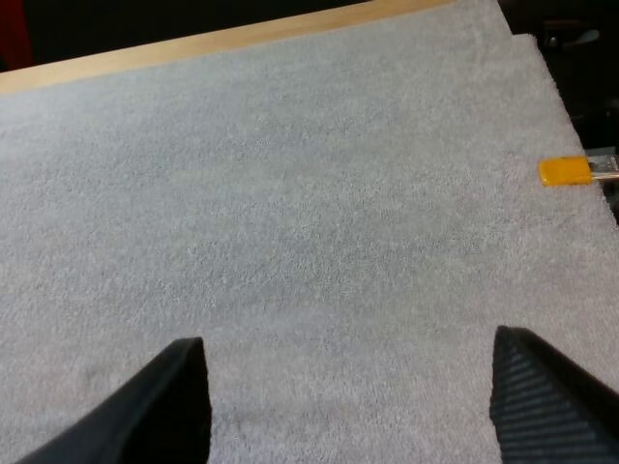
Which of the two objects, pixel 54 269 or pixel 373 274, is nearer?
pixel 373 274

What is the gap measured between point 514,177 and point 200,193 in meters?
0.262

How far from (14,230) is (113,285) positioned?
14.2 cm

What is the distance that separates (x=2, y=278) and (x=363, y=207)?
0.304 metres

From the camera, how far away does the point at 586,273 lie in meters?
0.384

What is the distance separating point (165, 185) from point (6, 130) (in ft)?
0.827

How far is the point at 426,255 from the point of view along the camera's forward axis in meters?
0.420

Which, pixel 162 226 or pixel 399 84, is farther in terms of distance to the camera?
pixel 399 84

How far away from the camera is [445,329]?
14.78 inches

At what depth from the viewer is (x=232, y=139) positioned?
564 millimetres

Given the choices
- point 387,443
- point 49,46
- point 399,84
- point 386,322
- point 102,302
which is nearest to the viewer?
point 387,443

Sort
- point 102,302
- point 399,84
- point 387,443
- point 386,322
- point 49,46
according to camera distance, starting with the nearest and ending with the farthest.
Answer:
point 387,443 → point 386,322 → point 102,302 → point 399,84 → point 49,46

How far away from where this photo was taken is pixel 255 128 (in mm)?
571

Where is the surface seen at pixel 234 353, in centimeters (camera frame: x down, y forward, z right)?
(7.5, 39.5, -5.5)

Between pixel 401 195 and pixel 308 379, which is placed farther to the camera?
pixel 401 195

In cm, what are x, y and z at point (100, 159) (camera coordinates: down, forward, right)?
(-8.1, 58.4, -21.3)

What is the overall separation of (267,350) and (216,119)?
289 mm

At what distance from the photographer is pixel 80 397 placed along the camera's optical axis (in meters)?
0.394

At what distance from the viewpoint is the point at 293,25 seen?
0.692 m

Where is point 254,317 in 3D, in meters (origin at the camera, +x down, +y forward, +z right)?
(0.054, 0.412, -0.043)

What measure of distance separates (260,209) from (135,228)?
109 millimetres

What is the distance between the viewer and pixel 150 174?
55.2cm

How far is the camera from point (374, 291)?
0.407 metres
